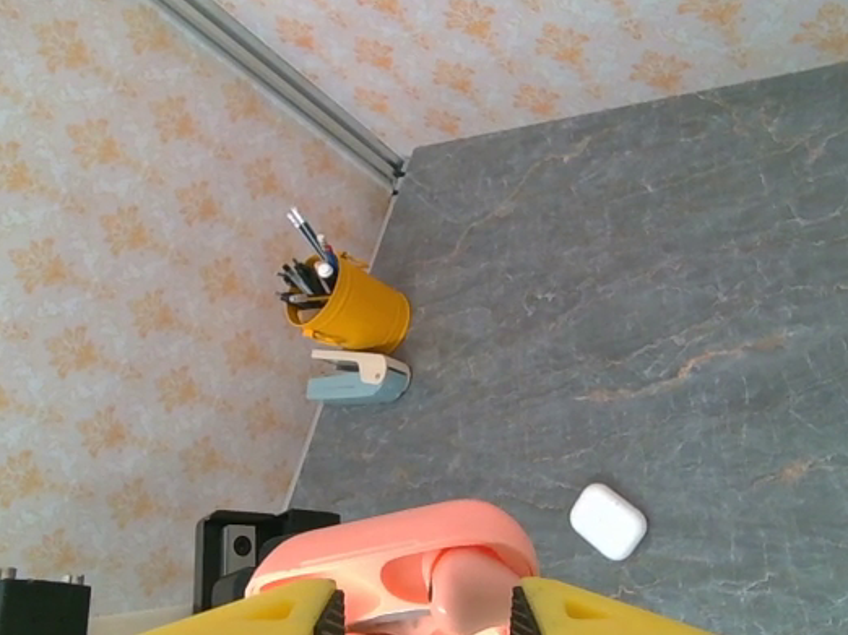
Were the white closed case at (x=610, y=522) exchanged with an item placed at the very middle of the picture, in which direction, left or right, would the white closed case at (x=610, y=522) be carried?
Left
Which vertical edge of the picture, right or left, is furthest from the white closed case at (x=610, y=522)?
Left
